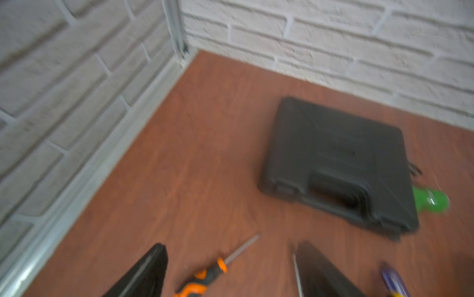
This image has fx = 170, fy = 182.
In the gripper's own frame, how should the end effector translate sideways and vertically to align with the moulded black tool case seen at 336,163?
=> right: 170 millimeters, then down: 49 millimeters
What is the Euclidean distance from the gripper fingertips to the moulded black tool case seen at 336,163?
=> ~248 millimeters
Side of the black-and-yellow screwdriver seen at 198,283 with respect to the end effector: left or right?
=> left
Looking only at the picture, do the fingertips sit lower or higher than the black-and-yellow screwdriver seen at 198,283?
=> higher
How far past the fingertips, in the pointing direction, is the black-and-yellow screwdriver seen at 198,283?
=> ~67 millimeters
